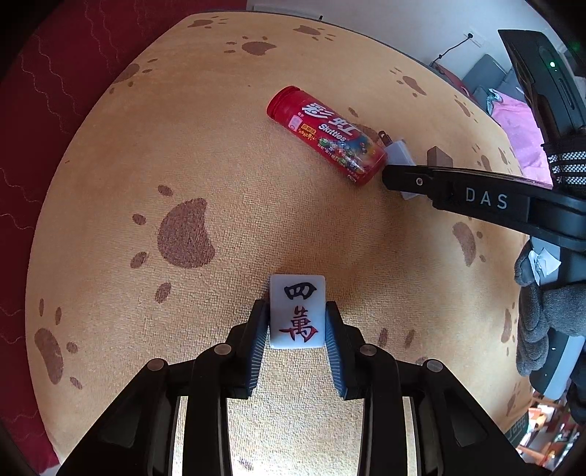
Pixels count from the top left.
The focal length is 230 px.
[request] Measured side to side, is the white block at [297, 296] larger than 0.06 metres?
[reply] no
